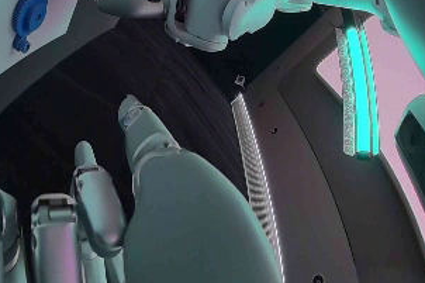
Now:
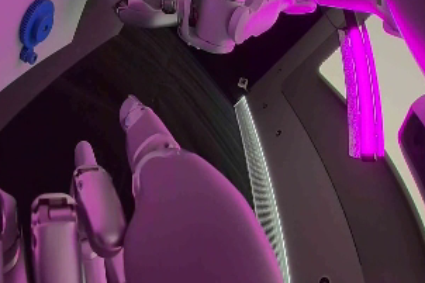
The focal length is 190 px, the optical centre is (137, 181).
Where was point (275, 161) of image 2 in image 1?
[270, 158]
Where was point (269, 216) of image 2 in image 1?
[264, 215]
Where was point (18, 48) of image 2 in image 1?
[11, 37]
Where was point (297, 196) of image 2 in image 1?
[292, 194]
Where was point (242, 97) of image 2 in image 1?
[239, 95]
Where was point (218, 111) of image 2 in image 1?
[216, 109]
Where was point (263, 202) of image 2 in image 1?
[259, 202]
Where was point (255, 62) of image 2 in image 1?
[252, 60]
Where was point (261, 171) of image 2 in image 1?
[256, 169]
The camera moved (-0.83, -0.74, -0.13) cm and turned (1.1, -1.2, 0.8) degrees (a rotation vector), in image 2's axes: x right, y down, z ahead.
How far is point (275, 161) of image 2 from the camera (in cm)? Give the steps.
Match in image 1: (270, 158)
Lens distortion: too large to triangulate
Depth ≈ 160.0 cm
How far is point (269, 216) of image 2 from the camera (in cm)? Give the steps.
Match in image 1: (264, 215)
Lens distortion: too large to triangulate
Depth ≈ 142.3 cm
